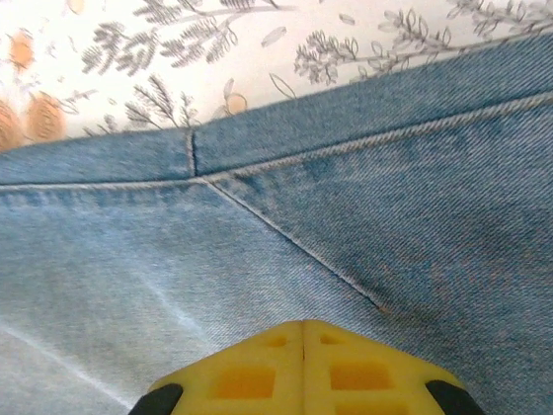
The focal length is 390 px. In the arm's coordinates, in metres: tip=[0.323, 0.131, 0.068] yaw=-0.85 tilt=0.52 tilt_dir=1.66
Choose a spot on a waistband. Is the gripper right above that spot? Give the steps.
Waistband: at (542, 64)
Where the gripper would land: (363, 269)
Error right in the picture ≈ 0.053 m
Error up in the picture ≈ 0.068 m
Picture right, in the arm's axes = (cos(yaw), sin(yaw)) = (cos(-0.85), sin(-0.85)) = (0.660, -0.751)
Picture up, in the arm's axes = (-sin(yaw), cos(yaw)) = (0.751, 0.660)
Move = error right × picture right + error up × picture up = 0.053 × (0.660, -0.751) + 0.068 × (0.751, 0.660) = (0.086, 0.005) m
Goal = tip + move = (0.323, 0.131) + (0.086, 0.005) = (0.409, 0.136) m
Distance to move = √(0.086² + 0.005²) = 0.086 m
Lined up (within 0.02 m)? 0.086 ≥ 0.02, so no
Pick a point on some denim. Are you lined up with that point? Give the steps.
Denim: at (421, 208)
Where the gripper would land: (363, 269)
Error right in the picture ≈ 0.020 m
Error up in the picture ≈ 0.024 m
Picture right, in the arm's axes = (cos(yaw), sin(yaw)) = (cos(-0.85), sin(-0.85)) = (0.660, -0.751)
Picture up, in the arm's axes = (-sin(yaw), cos(yaw)) = (0.751, 0.660)
Move = error right × picture right + error up × picture up = 0.020 × (0.660, -0.751) + 0.024 × (0.751, 0.660) = (0.031, 0.001) m
Goal = tip + move = (0.323, 0.131) + (0.031, 0.001) = (0.354, 0.132) m
Distance to move = √(0.031² + 0.001²) = 0.031 m
Lined up (within 0.02 m)? 0.031 ≥ 0.02, so no
